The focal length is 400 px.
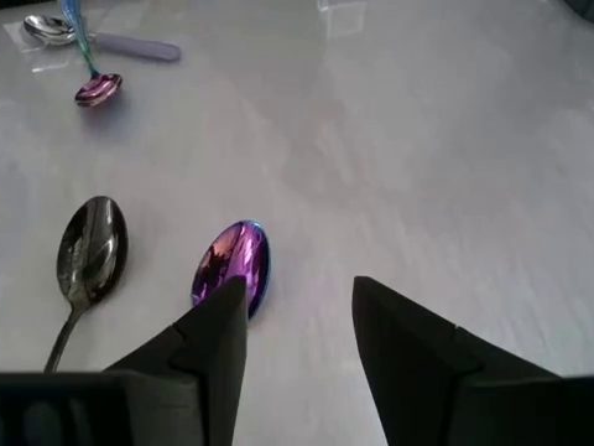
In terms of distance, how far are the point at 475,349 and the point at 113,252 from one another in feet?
0.701

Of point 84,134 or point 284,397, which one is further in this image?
point 84,134

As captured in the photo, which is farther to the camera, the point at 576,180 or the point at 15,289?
the point at 576,180

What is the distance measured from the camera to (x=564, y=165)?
0.947 ft

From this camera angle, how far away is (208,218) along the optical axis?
0.268m

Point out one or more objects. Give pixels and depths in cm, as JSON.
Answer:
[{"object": "purple spoon", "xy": [232, 263], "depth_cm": 21.9}, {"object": "dark spoon", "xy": [92, 258], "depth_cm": 22.5}]

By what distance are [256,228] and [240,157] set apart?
0.087m

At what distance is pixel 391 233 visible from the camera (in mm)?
260

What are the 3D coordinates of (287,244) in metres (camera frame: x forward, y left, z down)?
(0.256, 0.006, 0.014)

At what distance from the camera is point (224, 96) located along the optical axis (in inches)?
13.22

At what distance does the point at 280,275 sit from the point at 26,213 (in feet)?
0.620

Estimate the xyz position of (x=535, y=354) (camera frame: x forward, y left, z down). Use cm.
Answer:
(21.9, -12.4, 6.9)

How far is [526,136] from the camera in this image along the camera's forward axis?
11.96 inches

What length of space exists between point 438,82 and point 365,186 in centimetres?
12.7

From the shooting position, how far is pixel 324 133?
0.310 metres

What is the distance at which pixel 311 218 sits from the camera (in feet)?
0.876

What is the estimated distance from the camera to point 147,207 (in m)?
0.273

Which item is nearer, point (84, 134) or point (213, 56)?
point (84, 134)
